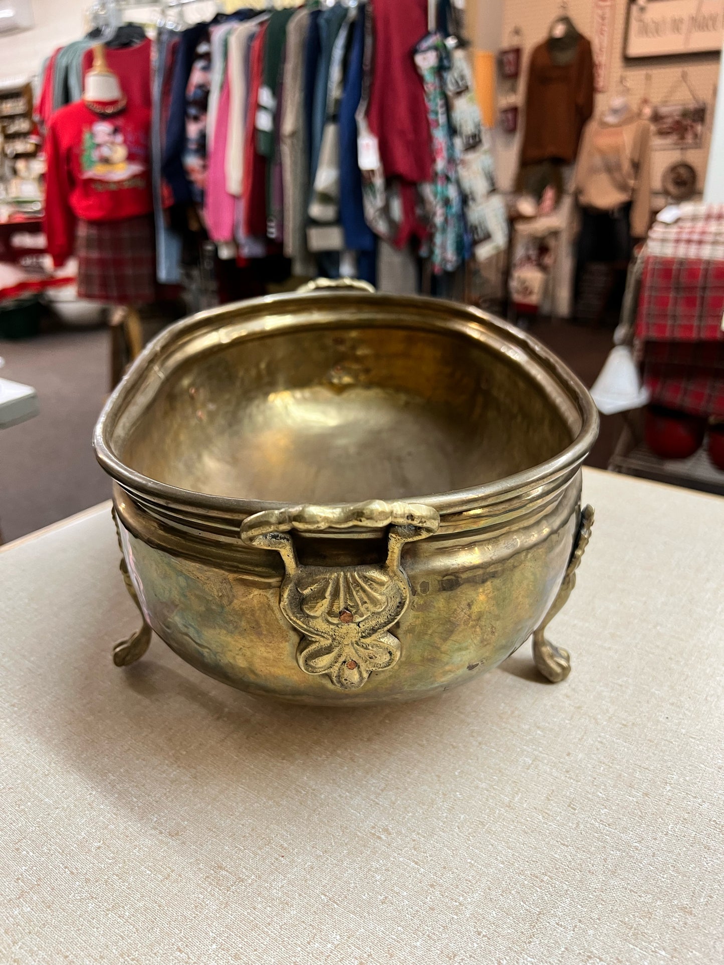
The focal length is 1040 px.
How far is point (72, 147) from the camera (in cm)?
336.1
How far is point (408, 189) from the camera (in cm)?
300.5
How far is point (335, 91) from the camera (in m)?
2.977
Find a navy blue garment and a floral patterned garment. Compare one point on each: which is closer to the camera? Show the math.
Navy blue garment: at (181, 105), depth ≈ 330.8 cm
Floral patterned garment: at (442, 159), depth ≈ 296.2 cm
Depths: 296.2 < 330.8
Answer: floral patterned garment
